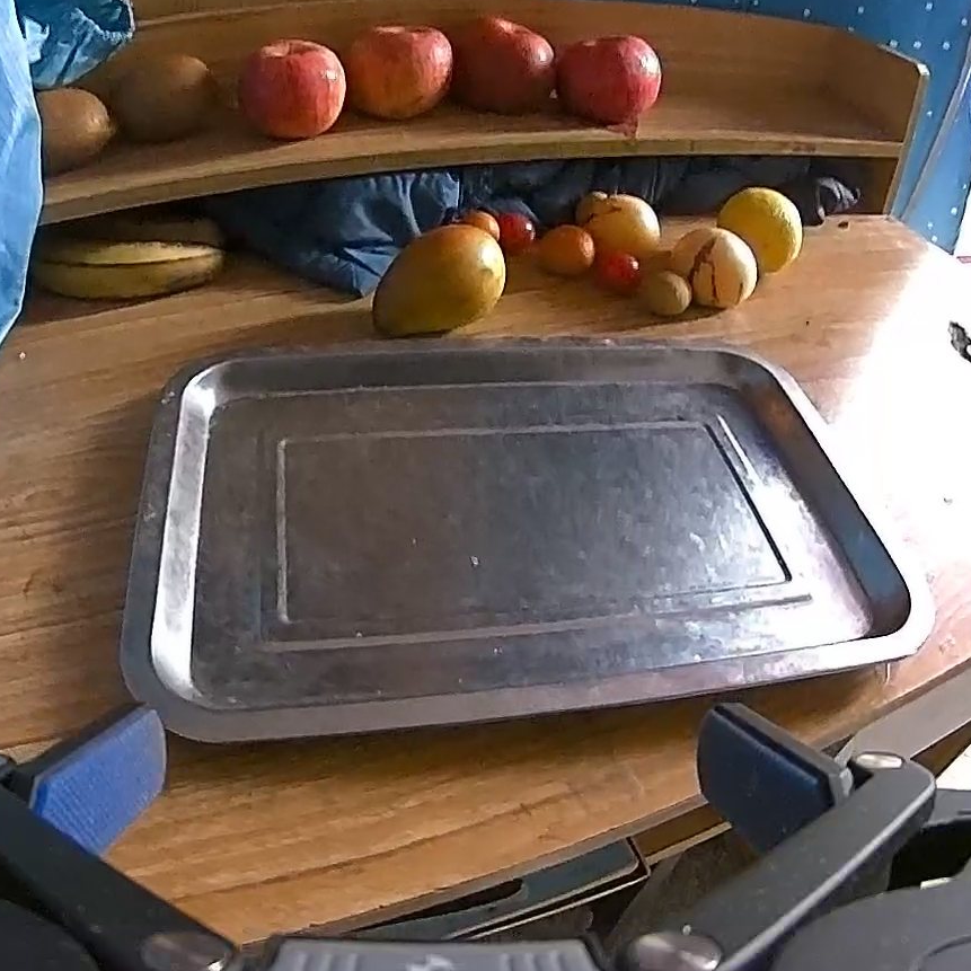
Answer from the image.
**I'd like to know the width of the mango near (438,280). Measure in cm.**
5.0 cm

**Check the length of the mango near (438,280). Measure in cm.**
7.3 cm

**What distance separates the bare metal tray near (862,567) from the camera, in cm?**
31.3 cm

